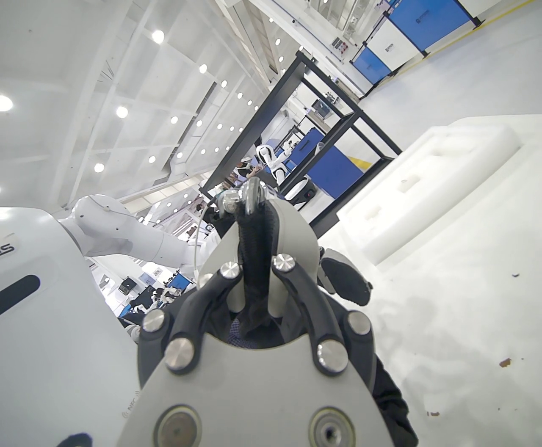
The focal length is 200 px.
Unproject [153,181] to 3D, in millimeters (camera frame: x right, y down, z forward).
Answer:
(-3144, -1066, 5997)

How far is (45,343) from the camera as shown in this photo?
0.799ft

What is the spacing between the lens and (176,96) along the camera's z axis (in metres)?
4.837

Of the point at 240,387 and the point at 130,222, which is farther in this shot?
the point at 130,222

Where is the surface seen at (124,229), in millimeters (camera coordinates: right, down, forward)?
(-311, 28, 466)

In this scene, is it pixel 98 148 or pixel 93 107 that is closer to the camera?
pixel 93 107

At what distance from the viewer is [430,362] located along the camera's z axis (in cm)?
20.2

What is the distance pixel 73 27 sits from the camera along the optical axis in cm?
229.4

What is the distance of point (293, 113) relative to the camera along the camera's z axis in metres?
4.935

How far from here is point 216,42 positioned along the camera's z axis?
15.033 feet

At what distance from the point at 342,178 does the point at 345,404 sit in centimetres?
238.8

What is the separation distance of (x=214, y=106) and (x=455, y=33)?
549.7 centimetres

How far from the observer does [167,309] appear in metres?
0.078

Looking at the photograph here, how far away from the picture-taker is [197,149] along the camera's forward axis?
623.8 cm

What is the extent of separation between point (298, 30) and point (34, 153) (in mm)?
5487

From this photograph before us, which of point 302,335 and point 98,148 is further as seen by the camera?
point 98,148

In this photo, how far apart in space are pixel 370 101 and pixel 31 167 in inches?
247.95

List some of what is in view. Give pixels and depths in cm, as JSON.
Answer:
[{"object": "key", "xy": [254, 190], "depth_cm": 10.3}]
